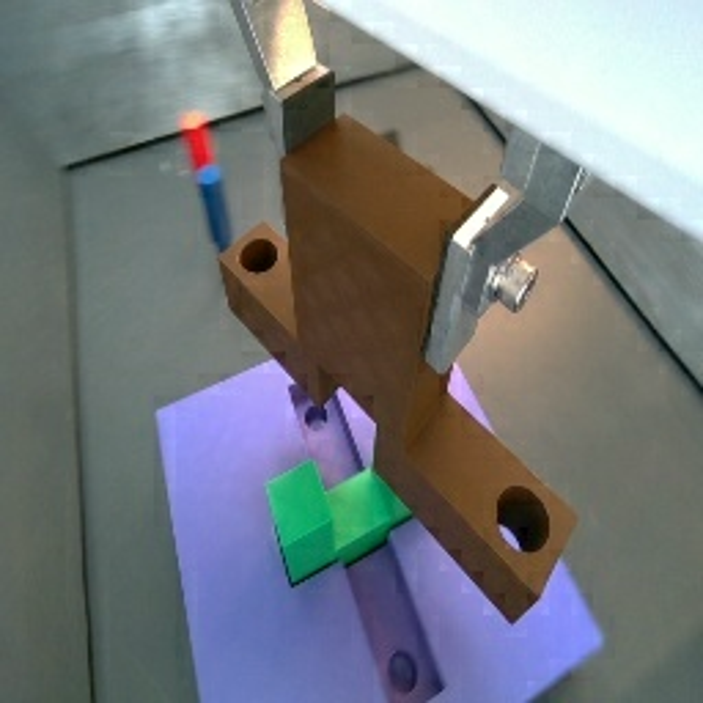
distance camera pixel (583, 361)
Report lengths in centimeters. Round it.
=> 41 cm
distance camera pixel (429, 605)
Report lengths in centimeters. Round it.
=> 27 cm
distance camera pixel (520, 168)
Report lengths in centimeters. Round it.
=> 10 cm
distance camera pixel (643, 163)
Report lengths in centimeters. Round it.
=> 6 cm
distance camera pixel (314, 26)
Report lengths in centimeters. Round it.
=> 60 cm
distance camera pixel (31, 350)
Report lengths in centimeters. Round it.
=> 37 cm
